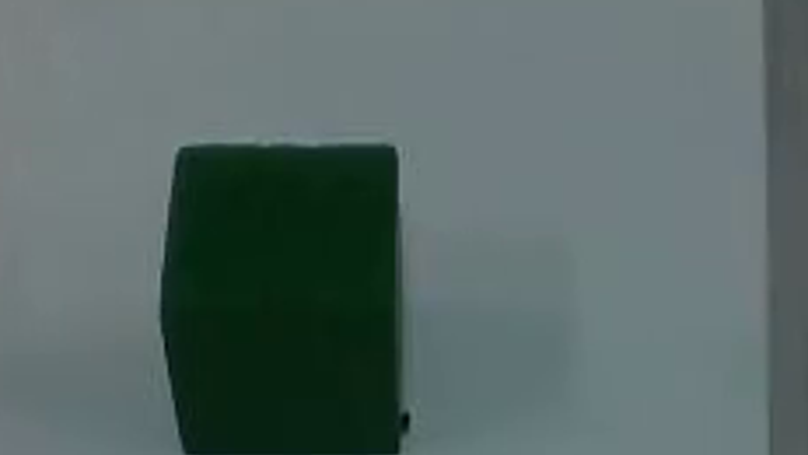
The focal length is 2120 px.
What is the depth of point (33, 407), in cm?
48.1
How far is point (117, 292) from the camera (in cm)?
50.3
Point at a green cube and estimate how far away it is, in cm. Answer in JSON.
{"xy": [285, 281], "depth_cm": 43.2}
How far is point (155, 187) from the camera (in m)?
0.525
